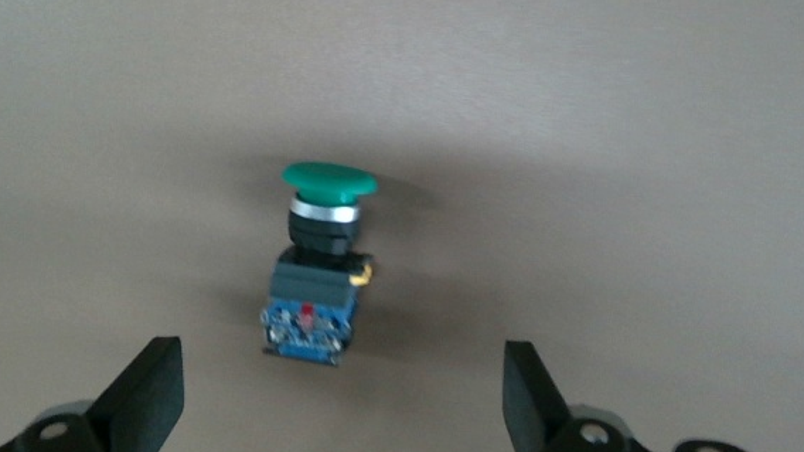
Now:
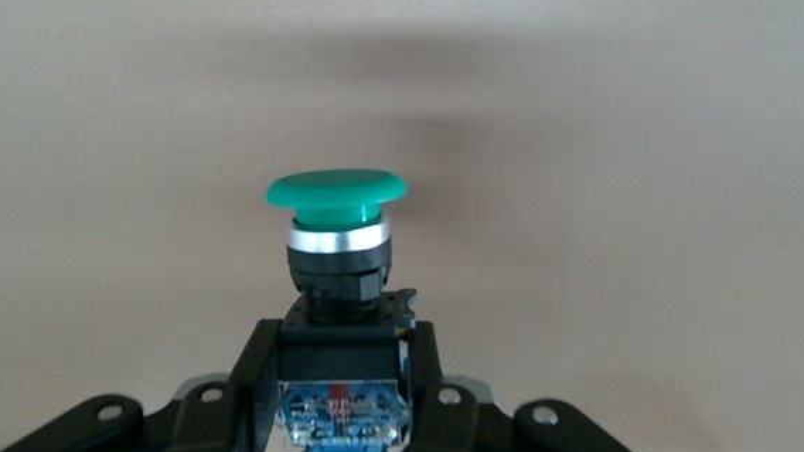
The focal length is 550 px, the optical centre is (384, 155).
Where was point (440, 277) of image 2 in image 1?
[352, 451]
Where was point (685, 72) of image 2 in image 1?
[754, 222]
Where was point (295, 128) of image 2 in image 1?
[190, 187]
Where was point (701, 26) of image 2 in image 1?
[784, 160]
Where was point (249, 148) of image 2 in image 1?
[121, 201]
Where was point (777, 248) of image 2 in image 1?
out of view
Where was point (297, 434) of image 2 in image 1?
moved
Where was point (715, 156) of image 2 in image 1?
[783, 354]
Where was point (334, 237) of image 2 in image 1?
moved
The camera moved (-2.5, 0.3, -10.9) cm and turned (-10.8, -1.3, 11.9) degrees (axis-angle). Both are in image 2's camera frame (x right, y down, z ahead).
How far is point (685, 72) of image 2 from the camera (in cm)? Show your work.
Match in image 1: (754, 222)
Lens distortion: small
Without the rotation = (754, 222) rotated by (10.8, 1.3, -11.9) degrees = (771, 38)
Shift in x = 771 − 685 = 86 px
Pixels from centre = 771 − 384 = 387 px
Depth = (focal length × move right − pixels from centre × move ahead) / shift = (550 × (-2.5) − 387 × (-10.9)) / 86 = (-1375 − (-4218.3)) / 86 = 2843.3 / 86 = 33.1 cm
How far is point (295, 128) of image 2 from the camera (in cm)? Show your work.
Match in image 1: (190, 187)
Lens distortion: small
Without the rotation = (190, 187) rotated by (10.8, 1.3, -11.9) degrees = (204, 122)
Shift in x = 204 − 295 = -91 px
Pixels from centre = 204 − 384 = -180 px
Depth = (focal length × move right − pixels from centre × move ahead) / shift = (550 × (-2.5) − (-180) × (-10.9)) / (-91) = (-1375 − 1962) / (-91) = -3337 / (-91) = 36.7 cm
